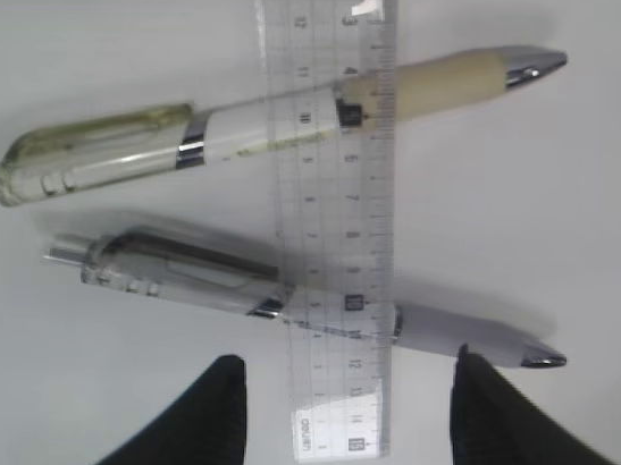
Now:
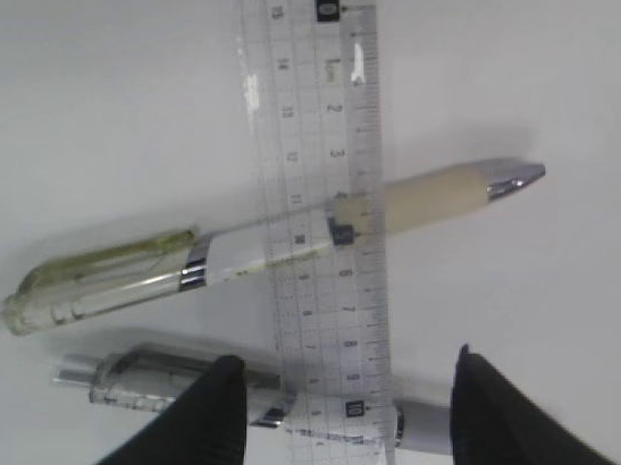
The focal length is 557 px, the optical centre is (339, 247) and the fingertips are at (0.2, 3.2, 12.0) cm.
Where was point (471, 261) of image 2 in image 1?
[482, 155]
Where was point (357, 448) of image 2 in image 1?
[353, 342]
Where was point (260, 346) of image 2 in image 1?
[259, 232]
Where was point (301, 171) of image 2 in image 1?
[310, 41]
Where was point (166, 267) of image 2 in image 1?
[162, 141]
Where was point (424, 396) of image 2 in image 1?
[424, 295]
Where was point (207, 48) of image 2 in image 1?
out of view
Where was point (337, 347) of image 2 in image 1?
[339, 237]
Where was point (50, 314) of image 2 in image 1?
[40, 185]
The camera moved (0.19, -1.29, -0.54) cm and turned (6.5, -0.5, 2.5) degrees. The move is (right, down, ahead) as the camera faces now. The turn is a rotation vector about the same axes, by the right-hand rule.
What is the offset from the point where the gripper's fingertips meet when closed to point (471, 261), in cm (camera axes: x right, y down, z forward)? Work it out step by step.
Same point in image 1: (482, 155)
Lens distortion: small
Without the rotation = (482, 155) rotated by (-6.5, 0.5, -2.5) degrees = (483, 213)
Shift in y = 213 - 261 = -48 px
Pixels from centre = 213 - 247 = -34 px
Depth = (focal length * move down - pixels from centre * move ahead) / shift = (557 * (-1.29) - (-34) * (-0.54)) / (-48) = (-718.53 - 18.36) / (-48) = -736.89 / (-48) = 15.4 cm
Right of the camera = (x - centre x) * depth / focal length = (471 - 339) * 15.4 / 557 = 3.6 cm
Down from the camera = (y - centre y) * depth / focal length = (261 - 247) * 15.4 / 557 = 0.4 cm
Offset = (right, down, depth) - fingertips = (3.6, 0.4, 15.4) - (0.2, 3.2, 12.0) = (3.4, -2.8, 3.4) cm
Would closing now pinch that exact spot? no
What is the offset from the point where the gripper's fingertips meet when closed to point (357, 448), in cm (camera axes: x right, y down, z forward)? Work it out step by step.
Same point in image 1: (353, 342)
Lens distortion: small
Without the rotation = (353, 342) rotated by (-6.5, 0.5, -2.5) degrees = (364, 408)
Shift in y = 408 - 448 = -40 px
Pixels from centre = 408 - 247 = 161 px
Depth = (focal length * move down - pixels from centre * move ahead) / shift = (557 * (-1.29) - 161 * (-0.54)) / (-40) = (-718.53 - (-86.94)) / (-40) = -631.59 / (-40) = 15.8 cm
Right of the camera = (x - centre x) * depth / focal length = (357 - 339) * 15.8 / 557 = 0.5 cm
Down from the camera = (y - centre y) * depth / focal length = (448 - 247) * 15.8 / 557 = 5.7 cm
Offset = (right, down, depth) - fingertips = (0.5, 5.7, 15.8) - (0.2, 3.2, 12.0) = (0.3, 2.5, 3.8) cm
Would closing now pinch that exact spot? no
